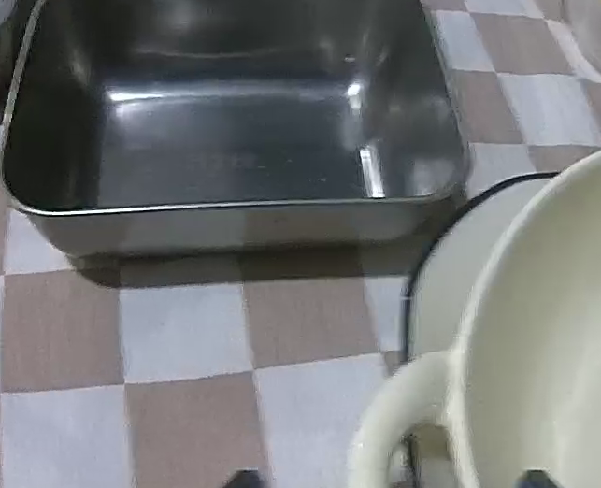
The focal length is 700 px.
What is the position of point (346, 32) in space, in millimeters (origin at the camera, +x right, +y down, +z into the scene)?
(16, -79, 252)

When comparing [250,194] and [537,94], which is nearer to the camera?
[250,194]

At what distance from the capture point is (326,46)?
257 millimetres

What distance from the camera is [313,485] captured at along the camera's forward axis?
185mm

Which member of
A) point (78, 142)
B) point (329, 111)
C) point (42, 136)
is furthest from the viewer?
point (329, 111)

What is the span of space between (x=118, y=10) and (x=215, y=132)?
0.058m

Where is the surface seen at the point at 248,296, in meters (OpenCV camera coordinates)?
(-0.016, 0.016, 0.215)

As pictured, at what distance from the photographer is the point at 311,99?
0.864 feet

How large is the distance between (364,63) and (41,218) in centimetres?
13.6

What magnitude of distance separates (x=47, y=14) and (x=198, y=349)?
12.5cm

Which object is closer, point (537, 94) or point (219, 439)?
point (219, 439)

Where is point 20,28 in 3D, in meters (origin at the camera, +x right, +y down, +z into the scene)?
(-0.124, -0.095, 0.277)

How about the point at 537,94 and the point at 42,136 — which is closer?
the point at 42,136

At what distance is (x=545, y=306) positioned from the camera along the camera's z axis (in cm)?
17.6

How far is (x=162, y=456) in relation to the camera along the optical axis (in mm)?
187

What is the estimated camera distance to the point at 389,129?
0.802 feet

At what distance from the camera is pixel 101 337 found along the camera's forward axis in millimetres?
204

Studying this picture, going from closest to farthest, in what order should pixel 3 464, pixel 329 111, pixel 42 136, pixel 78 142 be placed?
1. pixel 3 464
2. pixel 42 136
3. pixel 78 142
4. pixel 329 111

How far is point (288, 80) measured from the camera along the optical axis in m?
0.263

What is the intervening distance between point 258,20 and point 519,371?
0.156 metres

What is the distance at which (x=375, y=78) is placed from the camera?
0.842ft

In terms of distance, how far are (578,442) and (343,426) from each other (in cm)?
6.7

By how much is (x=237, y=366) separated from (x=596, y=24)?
211 mm
